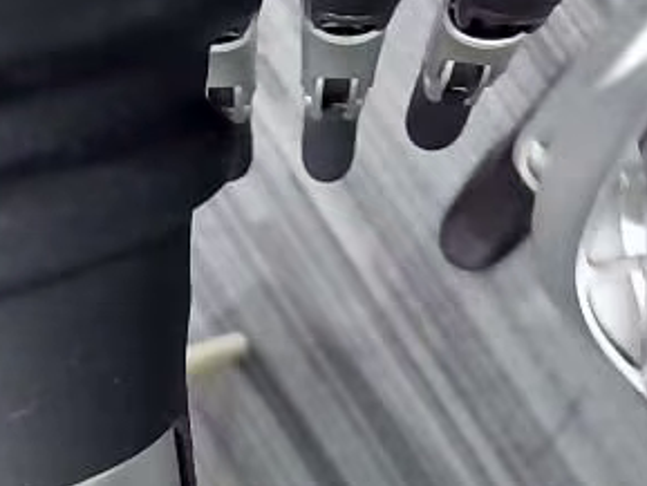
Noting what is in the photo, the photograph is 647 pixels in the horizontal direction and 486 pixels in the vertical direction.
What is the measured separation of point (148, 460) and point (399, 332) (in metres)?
0.55

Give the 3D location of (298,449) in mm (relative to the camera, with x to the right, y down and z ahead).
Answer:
(-23, 200, 644)

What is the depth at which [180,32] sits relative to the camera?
0.06 meters

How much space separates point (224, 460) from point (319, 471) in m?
0.10

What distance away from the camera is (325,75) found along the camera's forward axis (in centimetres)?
17.1

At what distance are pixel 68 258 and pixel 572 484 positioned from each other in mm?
606

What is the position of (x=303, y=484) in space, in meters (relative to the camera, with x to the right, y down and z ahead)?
(-0.019, 0.236, 0.644)

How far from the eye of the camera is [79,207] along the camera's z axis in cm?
6.1

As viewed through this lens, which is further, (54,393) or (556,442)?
(556,442)

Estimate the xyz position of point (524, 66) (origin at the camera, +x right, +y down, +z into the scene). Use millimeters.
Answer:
(156, -138, 593)

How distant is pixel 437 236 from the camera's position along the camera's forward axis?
61.0 centimetres

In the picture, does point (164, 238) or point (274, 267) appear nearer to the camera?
point (164, 238)

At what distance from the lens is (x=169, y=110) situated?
6.5cm

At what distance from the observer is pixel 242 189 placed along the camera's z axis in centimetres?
65.3

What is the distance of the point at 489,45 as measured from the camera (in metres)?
0.16

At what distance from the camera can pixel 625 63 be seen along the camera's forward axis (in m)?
0.18

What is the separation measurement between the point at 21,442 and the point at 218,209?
1.965 feet

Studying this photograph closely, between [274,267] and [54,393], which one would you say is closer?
[54,393]

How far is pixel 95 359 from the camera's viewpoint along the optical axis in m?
0.07

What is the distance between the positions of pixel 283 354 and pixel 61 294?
0.59 meters

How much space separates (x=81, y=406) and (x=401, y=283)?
1.823 feet
